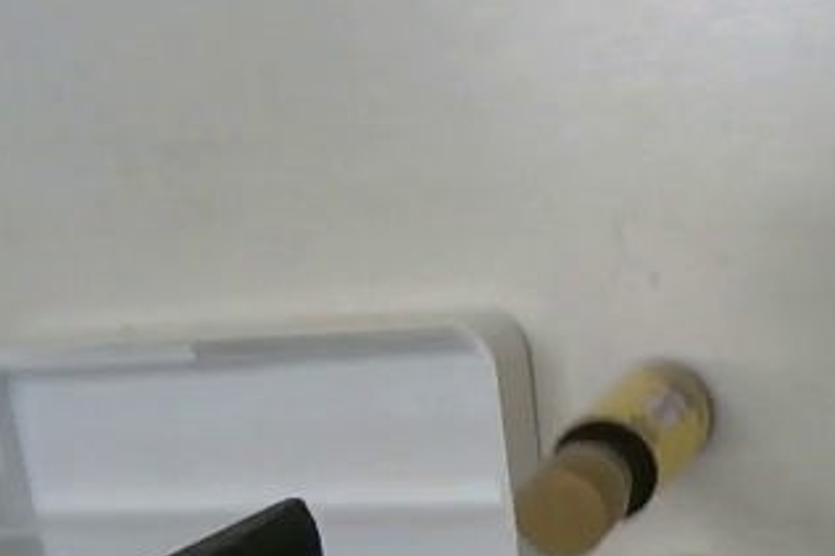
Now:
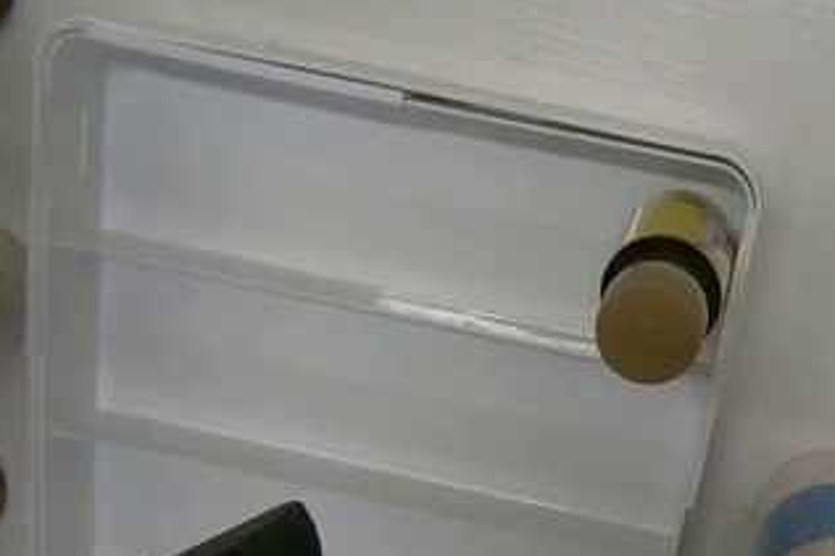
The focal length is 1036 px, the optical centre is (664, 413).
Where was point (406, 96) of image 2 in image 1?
[208, 347]
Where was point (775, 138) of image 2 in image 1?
[528, 294]
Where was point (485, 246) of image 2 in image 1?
[322, 451]
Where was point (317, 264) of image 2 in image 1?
[199, 501]
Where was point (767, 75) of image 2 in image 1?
[505, 243]
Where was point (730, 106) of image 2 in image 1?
[484, 278]
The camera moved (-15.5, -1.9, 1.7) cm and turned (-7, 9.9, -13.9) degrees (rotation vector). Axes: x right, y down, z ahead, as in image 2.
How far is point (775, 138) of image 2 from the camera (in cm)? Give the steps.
Match in image 1: (528, 294)
Lens distortion: small
Without the rotation = (528, 294) rotated by (7, -9.9, 13.9) degrees = (387, 104)
Shift in x = 387 − 775 = -388 px
Pixels from centre = 387 − 664 = -277 px
Depth = (focal length × move right − pixels from centre × move ahead) ÷ shift = (1036 × (-15.5) − (-277) × 1.7) ÷ (-388) = (-16058 − (-470.9)) ÷ (-388) = -15587.1 ÷ (-388) = 40.2 cm
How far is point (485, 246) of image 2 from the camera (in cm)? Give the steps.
Match in image 1: (322, 451)
Lens distortion: small
Without the rotation = (322, 451) rotated by (7, -9.9, 13.9) degrees = (124, 210)
Shift in x = 124 − 485 = -361 px
Pixels from centre = 124 − 664 = -540 px
Depth = (focal length × move right − pixels from centre × move ahead) ÷ shift = (1036 × (-15.5) − (-540) × 1.7) ÷ (-361) = (-16058 − (-918)) ÷ (-361) = -15140 ÷ (-361) = 41.9 cm
